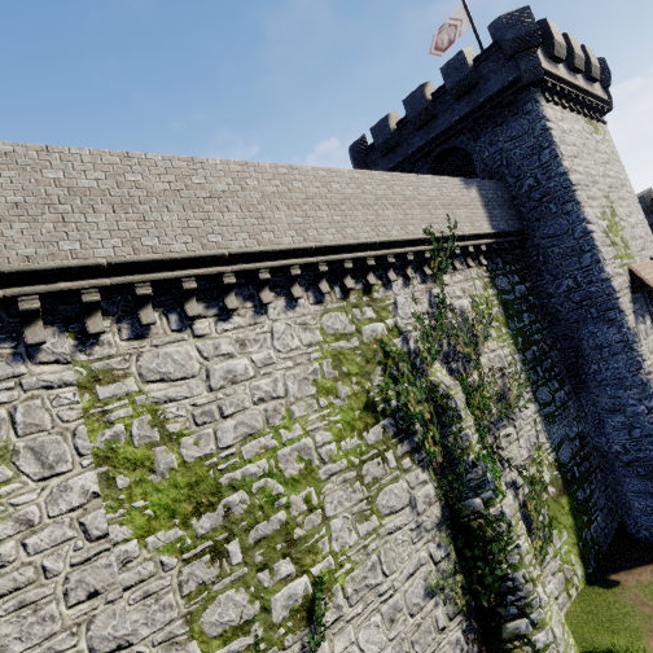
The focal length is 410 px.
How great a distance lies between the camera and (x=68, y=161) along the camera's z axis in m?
7.86

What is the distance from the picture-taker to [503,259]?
61.9ft

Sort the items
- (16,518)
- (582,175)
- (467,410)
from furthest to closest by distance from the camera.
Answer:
1. (582,175)
2. (467,410)
3. (16,518)

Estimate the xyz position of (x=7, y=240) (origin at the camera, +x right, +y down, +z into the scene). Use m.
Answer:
(-5.62, -1.53, 6.95)

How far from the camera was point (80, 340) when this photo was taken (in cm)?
778

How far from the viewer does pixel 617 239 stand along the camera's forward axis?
65.7 feet

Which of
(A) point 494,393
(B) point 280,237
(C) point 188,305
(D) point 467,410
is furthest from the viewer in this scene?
(A) point 494,393

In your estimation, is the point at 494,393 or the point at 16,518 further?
the point at 494,393

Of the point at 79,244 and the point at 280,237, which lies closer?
the point at 79,244

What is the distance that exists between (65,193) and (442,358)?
1191 centimetres

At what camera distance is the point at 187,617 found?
312 inches

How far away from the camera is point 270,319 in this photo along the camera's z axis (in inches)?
416

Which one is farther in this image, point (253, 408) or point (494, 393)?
point (494, 393)

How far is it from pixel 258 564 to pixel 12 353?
21.0 feet

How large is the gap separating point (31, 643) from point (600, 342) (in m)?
20.7

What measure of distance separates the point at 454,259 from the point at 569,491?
10392 millimetres

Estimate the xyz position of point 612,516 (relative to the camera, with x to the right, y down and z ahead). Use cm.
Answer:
(1236, 817, 1915)

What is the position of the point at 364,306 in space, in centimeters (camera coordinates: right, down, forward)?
(114, -65, 1281)

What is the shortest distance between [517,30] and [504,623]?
72.9 feet

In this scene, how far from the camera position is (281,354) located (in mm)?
10534

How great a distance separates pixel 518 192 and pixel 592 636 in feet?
56.4

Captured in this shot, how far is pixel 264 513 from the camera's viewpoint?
9311 mm

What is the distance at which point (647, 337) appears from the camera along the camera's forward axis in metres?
18.8
